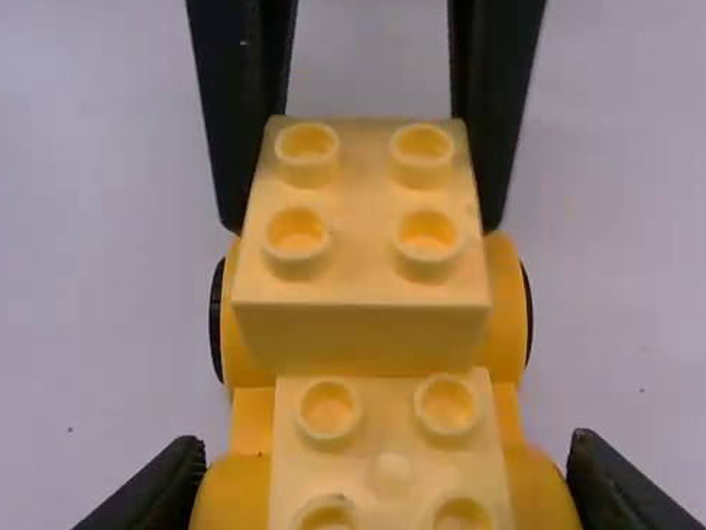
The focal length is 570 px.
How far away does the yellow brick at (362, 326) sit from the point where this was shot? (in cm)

The depth is 7.5 cm.

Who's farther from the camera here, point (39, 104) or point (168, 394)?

Point (39, 104) lies farther out.

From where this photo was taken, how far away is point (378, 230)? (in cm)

Maybe 7.9 cm.

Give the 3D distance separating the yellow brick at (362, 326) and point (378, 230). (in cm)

1.3 cm or so.

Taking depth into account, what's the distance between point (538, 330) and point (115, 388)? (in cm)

Approximately 9.8 cm.

